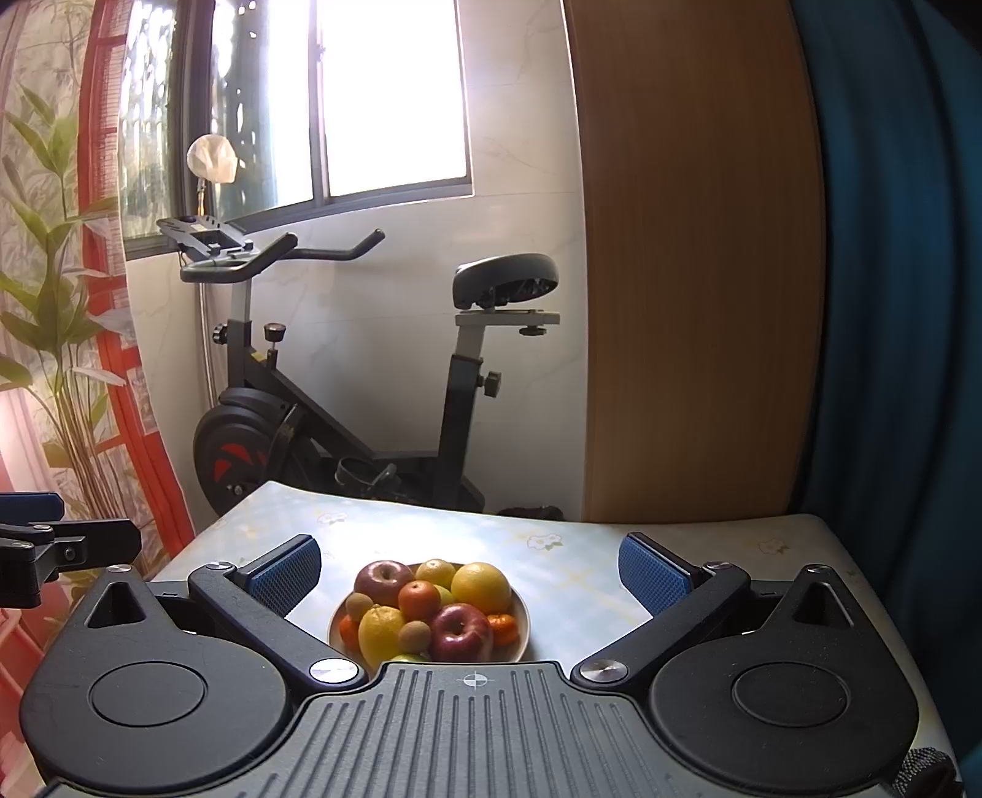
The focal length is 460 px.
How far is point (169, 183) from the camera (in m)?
1.194
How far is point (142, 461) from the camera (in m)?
0.783
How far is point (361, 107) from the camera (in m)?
1.097
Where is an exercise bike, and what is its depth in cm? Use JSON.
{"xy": [264, 430], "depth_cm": 106.4}
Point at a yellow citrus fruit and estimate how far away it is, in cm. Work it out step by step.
Position in the image: (482, 585)
Opposite edges: (455, 575), (511, 598)
Span in pixels = sqrt((511 - 455)^2 + (598 - 575)^2) = 61 px
Actual span: about 6.0 cm
Depth = focal length * actual span / span in pixels = 460 * 6.0 / 61 = 45.2 cm
